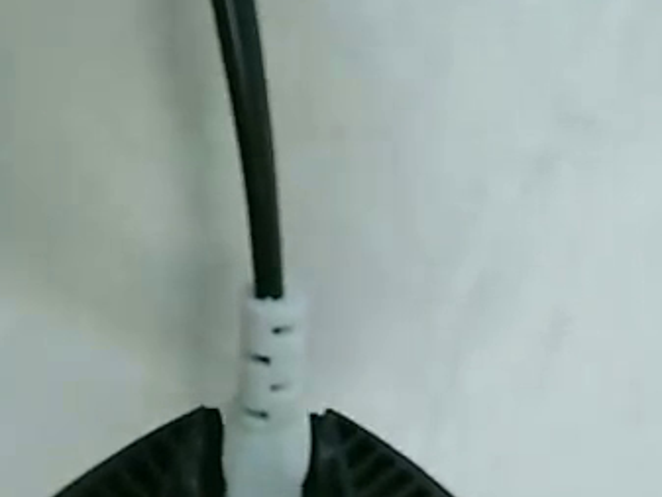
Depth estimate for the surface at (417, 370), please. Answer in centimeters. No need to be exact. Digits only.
13

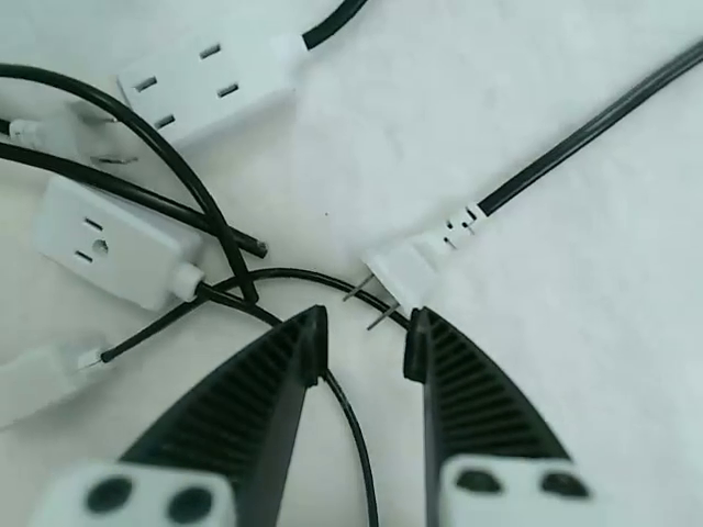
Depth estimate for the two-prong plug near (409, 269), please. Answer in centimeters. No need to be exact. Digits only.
17

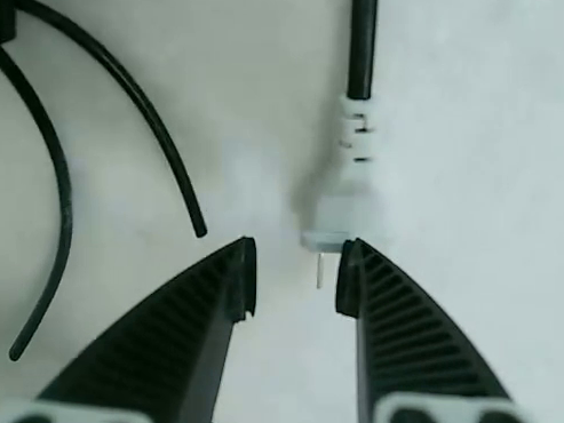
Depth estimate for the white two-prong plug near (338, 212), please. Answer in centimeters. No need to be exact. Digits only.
13

